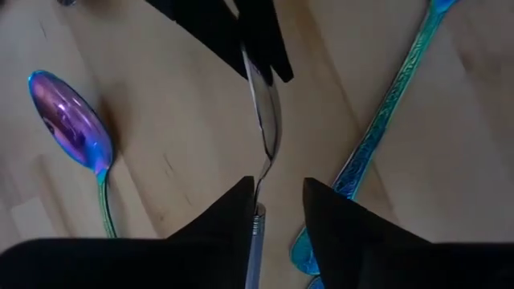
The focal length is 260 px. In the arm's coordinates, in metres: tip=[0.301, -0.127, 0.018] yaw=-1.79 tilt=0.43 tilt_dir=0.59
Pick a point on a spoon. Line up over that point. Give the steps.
Spoon: at (74, 124)
Where the gripper would land: (295, 180)
Offset right in the picture: about -0.123 m
Offset up in the picture: about 0.031 m
Picture right, in the arm's axes = (cos(yaw), sin(yaw)) = (cos(-1.79), sin(-1.79)) = (-0.217, -0.976)
Picture up, in the arm's axes = (-sin(yaw), cos(yaw)) = (0.976, -0.217)
Move = offset right * picture right + offset up * picture up = -0.123 * (-0.217, -0.976) + 0.031 * (0.976, -0.217) = (0.057, 0.113) m
New position = tip + move = (0.301, -0.127) + (0.057, 0.113) = (0.358, -0.014) m
Length of the move = sqrt(0.057^2 + 0.113^2) = 0.127 m
Lined up before the move (within 0.02 m)? 0.127 >= 0.02, so no
